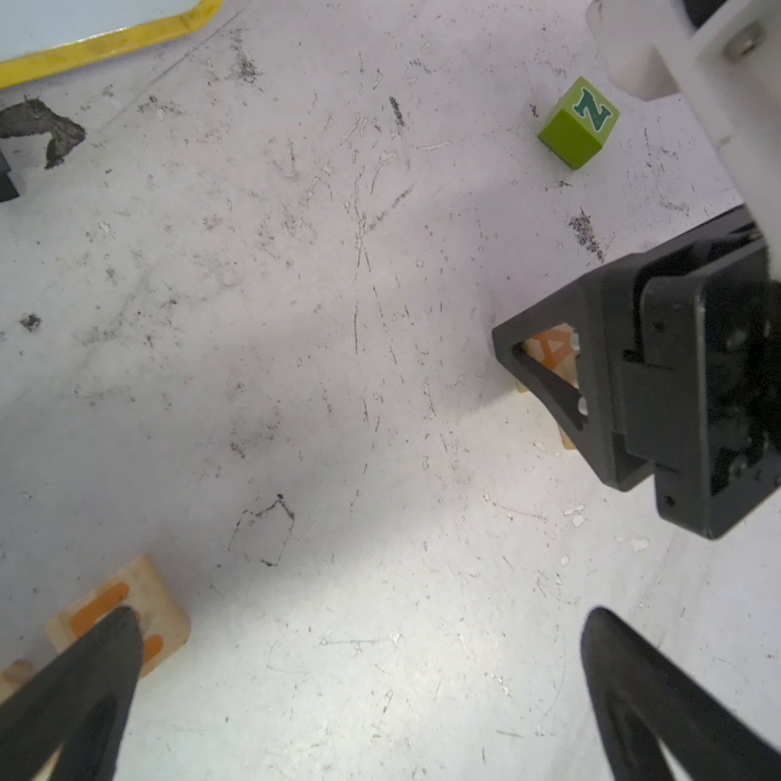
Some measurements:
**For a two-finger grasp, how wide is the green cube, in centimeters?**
3.1 centimetres

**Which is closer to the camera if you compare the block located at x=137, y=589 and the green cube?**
the block

